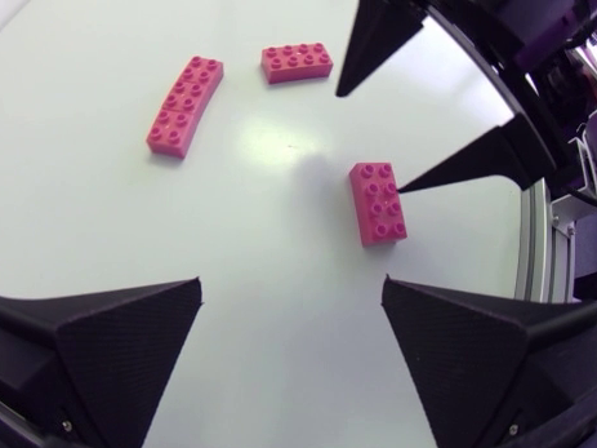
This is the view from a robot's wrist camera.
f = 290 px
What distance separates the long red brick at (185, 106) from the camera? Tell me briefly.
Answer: Depth: 21.4 cm.
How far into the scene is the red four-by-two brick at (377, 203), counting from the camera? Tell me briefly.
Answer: I'd say 21.1 cm.
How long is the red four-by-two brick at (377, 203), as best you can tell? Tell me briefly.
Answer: About 6.2 cm.
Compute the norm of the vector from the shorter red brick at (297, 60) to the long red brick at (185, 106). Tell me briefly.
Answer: About 10.9 cm, straight-line.
